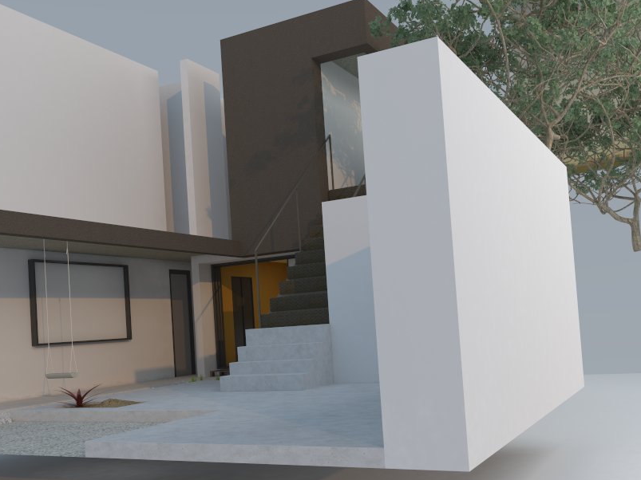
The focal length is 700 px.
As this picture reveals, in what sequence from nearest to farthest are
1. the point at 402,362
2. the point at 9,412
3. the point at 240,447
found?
1. the point at 402,362
2. the point at 240,447
3. the point at 9,412

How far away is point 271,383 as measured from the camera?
8.08 m

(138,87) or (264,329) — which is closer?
(264,329)

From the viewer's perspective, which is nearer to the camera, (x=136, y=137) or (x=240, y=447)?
(x=240, y=447)

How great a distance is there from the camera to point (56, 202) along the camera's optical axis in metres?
11.1

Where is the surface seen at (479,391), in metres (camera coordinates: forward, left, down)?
(3.95, -0.91, 0.87)

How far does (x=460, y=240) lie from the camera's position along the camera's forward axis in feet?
12.9

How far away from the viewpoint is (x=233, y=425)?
5276mm

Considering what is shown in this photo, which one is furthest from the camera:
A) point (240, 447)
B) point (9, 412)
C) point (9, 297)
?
point (9, 297)

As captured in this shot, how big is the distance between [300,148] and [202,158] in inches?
99.3

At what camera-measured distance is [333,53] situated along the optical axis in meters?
11.4

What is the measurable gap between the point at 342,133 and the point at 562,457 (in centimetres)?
703

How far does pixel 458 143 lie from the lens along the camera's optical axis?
13.4ft

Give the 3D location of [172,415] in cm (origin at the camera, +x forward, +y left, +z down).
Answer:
(666, 142, 168)

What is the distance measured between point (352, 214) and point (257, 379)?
7.52ft

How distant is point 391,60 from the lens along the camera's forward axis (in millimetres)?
4049

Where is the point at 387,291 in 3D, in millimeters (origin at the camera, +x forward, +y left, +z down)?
(3948, -378, 290)

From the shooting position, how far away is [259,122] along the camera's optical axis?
39.2 ft

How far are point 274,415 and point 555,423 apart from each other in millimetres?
4805

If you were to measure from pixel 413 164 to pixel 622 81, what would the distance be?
41.0 ft

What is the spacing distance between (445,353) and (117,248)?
27.0 feet

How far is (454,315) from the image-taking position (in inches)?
148

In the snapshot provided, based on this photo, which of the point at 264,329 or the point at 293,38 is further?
the point at 293,38
